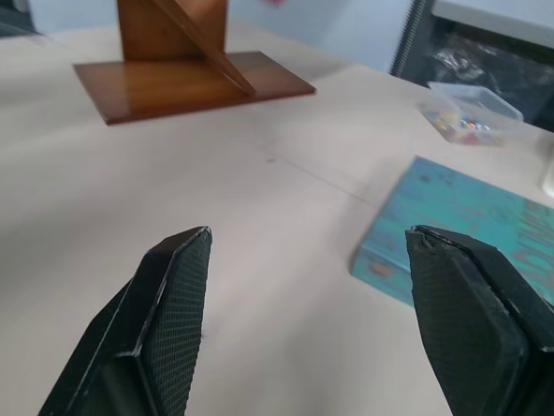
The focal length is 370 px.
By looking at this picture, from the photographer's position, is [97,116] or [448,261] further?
[97,116]

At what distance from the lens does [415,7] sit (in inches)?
28.47

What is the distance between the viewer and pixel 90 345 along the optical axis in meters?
0.061

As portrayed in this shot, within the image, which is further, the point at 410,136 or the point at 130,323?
the point at 410,136

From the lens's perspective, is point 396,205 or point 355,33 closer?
point 396,205

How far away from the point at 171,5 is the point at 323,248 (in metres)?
0.304

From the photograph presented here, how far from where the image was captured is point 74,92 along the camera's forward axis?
1.434ft

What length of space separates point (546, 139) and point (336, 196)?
41.3cm

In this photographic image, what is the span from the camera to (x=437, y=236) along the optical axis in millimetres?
90

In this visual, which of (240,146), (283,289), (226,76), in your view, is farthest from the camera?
(226,76)

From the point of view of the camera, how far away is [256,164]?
1.234 feet

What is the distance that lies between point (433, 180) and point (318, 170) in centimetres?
11.1

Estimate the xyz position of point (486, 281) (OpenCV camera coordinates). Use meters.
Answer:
(0.039, 0.014, 0.069)

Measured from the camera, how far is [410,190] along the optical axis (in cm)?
32.8

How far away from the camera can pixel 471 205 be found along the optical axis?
12.74 inches

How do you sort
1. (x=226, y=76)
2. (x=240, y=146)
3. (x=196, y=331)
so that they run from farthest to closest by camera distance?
(x=226, y=76), (x=240, y=146), (x=196, y=331)

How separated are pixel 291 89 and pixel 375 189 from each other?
0.741 feet

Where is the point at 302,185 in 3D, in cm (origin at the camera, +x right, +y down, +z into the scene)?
(2.4, -2.3, 35.9)

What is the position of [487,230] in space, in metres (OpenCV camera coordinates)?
(0.171, 0.019, 0.300)

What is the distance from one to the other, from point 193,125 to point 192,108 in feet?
0.094

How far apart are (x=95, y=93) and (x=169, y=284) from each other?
17.11 inches

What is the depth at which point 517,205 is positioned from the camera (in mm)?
336

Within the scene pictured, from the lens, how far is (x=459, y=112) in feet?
1.588
